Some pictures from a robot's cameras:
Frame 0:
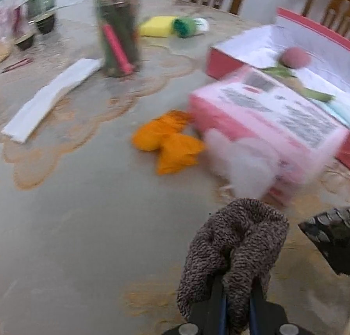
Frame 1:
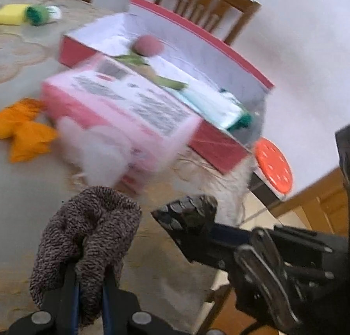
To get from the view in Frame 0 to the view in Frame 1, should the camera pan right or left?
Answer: right
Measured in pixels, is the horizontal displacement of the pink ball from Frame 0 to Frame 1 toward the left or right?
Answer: left
